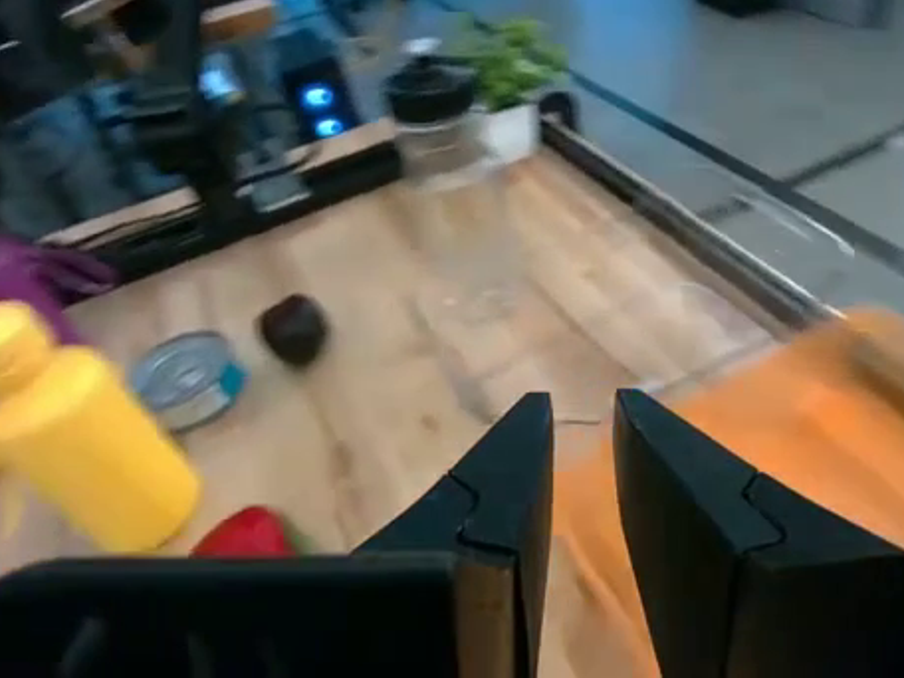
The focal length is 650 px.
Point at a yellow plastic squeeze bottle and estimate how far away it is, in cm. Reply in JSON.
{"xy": [58, 423], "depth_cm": 35.4}
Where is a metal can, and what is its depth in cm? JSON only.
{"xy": [187, 377], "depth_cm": 51.2}
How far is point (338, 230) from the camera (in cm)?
70.4
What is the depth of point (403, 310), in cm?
58.7
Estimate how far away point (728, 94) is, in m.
2.74
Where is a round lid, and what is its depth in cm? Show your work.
Location: (429, 90)
Opposite edges: (386, 87), (472, 73)
Apparent span = sqrt((472 - 386)**2 + (87 - 73)**2) = 87 px
Physical span ~ 6.0 cm
Depth = focal length * physical span / apparent span = 650 * 6.0 / 87 = 44.8 cm
